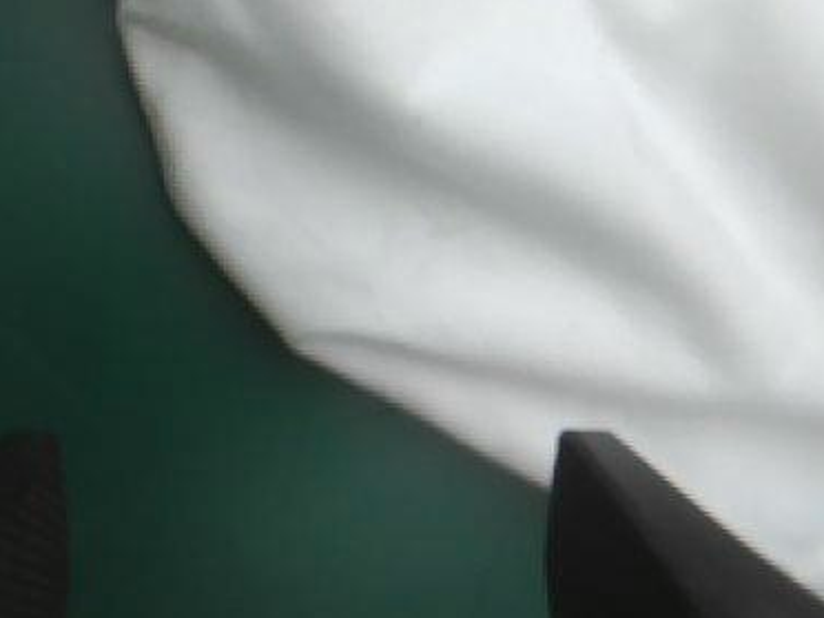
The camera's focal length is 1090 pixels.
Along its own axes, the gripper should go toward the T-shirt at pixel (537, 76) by 4.4 cm right and 2.3 cm up.
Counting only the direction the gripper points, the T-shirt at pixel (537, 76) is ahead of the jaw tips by 10.5 cm.
